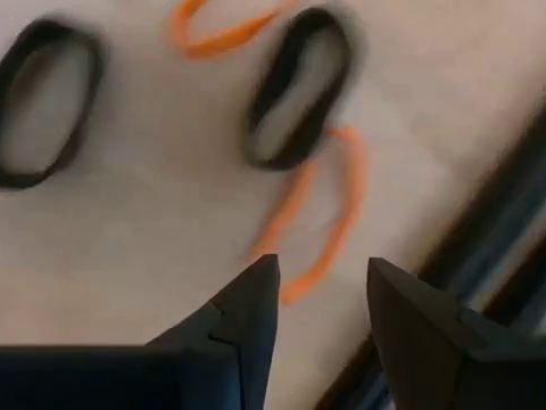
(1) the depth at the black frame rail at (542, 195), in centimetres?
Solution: Roughly 15.3 cm
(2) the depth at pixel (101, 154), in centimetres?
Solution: Roughly 12.4 cm
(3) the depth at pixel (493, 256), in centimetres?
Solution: Roughly 15.9 cm
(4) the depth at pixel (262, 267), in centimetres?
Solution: Roughly 9.3 cm
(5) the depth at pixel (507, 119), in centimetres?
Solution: Roughly 15.2 cm
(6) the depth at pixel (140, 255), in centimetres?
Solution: Roughly 13.9 cm
